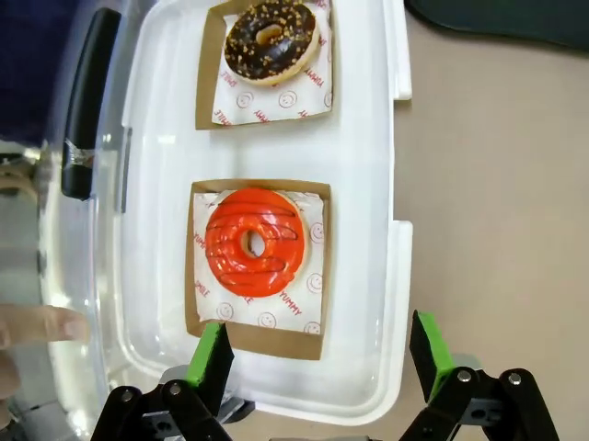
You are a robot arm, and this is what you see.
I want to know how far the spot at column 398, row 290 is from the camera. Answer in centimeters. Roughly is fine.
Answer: 24
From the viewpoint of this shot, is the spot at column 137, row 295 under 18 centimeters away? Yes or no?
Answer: no
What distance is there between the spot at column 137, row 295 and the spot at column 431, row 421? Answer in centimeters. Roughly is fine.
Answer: 35
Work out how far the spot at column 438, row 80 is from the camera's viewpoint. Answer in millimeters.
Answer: 258
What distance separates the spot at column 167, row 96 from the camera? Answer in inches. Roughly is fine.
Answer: 13
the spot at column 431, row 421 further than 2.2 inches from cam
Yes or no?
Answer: yes
